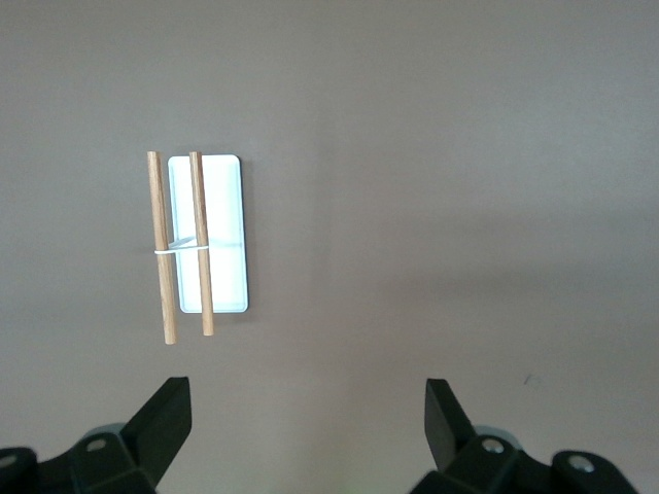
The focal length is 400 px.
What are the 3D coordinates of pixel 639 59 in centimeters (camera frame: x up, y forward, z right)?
(27.3, 56.3, 43.6)

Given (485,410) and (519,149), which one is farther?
(485,410)

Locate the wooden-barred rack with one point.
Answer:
(196, 245)

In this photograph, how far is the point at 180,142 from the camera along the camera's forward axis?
1.948 feet

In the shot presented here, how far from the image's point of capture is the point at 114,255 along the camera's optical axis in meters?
0.624

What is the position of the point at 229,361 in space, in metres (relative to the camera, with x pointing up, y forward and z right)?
(-0.179, 0.648, -0.168)

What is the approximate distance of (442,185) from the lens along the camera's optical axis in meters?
0.596

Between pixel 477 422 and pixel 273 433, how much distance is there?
0.339 meters

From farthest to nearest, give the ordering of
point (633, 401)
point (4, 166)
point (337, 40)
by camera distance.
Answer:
point (633, 401), point (4, 166), point (337, 40)

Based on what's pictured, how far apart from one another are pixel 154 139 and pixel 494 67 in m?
0.508

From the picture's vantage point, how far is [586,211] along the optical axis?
598 millimetres

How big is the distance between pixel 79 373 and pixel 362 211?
53.7cm

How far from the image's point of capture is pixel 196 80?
0.579m

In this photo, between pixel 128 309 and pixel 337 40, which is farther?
pixel 128 309

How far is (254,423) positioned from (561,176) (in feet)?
2.041

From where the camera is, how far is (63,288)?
2.079 feet

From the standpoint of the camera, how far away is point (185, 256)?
2.019ft

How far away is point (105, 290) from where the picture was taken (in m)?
0.633
